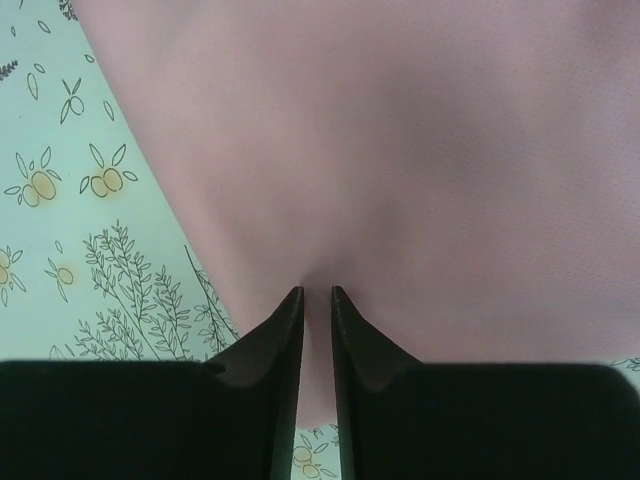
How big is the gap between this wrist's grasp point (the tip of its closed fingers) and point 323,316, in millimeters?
9

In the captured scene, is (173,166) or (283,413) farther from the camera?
(173,166)

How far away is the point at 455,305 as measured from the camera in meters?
0.139

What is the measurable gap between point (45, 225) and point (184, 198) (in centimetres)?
7.9

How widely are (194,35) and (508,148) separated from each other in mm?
107

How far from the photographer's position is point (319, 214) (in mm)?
137

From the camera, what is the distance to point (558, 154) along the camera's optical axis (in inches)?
4.58

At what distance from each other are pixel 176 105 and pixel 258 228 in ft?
0.171

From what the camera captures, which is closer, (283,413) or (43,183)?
(283,413)

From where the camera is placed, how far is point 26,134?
164 mm

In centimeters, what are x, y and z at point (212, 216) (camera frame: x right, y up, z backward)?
(-4.1, 1.1, -14.9)

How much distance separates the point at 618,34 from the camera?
105 mm

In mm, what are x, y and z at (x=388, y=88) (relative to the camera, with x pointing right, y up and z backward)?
(21, 48, -120)

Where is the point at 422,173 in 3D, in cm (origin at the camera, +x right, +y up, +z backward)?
(3.3, 2.3, -12.7)

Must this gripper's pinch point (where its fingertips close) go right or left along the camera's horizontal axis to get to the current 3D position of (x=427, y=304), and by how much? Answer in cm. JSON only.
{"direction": "right", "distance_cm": 4.0}

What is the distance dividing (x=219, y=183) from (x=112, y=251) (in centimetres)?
6.7

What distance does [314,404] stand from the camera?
16.8 cm

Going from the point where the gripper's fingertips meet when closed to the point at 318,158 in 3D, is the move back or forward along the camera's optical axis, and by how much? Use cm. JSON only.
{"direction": "back", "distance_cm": 1.8}

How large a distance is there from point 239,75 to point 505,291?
0.115m

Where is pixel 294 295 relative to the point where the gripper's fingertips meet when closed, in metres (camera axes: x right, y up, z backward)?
(-0.007, 0.002, 0.016)

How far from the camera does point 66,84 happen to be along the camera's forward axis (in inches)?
6.00

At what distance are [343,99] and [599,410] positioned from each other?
0.111m

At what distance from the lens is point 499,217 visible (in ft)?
0.413

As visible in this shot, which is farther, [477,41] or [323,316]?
[323,316]

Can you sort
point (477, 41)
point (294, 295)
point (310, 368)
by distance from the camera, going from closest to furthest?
point (477, 41), point (294, 295), point (310, 368)

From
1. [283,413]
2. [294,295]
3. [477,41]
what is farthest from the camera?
[294,295]

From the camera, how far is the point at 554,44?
0.108m
